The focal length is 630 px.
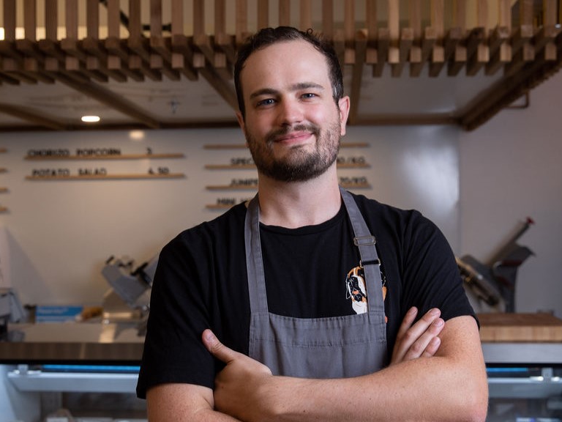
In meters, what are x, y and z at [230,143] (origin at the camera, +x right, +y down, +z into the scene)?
(-0.40, -0.54, 5.08)

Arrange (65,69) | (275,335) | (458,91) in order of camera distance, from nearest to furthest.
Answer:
(275,335) < (65,69) < (458,91)

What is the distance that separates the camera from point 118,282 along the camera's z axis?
4.08 metres

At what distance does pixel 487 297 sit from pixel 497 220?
79cm

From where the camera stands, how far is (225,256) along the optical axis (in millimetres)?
1308

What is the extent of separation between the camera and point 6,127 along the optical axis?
203 inches

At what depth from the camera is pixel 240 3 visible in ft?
8.71

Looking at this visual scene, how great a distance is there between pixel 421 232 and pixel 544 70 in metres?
1.99

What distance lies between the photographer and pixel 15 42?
2.68m

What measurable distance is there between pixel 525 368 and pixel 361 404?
1381 millimetres

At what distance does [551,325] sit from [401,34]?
127 centimetres

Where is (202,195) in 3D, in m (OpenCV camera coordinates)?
(-0.64, -0.12, 5.12)

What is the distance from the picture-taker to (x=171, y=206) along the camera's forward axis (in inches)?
202

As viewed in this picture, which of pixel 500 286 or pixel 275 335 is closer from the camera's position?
pixel 275 335

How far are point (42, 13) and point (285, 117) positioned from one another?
4.05 metres

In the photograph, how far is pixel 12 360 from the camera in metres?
2.33

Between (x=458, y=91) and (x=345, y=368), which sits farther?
(x=458, y=91)

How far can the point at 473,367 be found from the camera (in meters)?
1.21

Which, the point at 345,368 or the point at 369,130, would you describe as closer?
the point at 345,368

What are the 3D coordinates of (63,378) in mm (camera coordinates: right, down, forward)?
(-818, 629, 2385)

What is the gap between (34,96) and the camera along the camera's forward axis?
3690 millimetres

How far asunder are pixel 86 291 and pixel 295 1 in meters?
2.82

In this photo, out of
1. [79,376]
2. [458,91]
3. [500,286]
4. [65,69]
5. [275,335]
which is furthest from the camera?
[500,286]
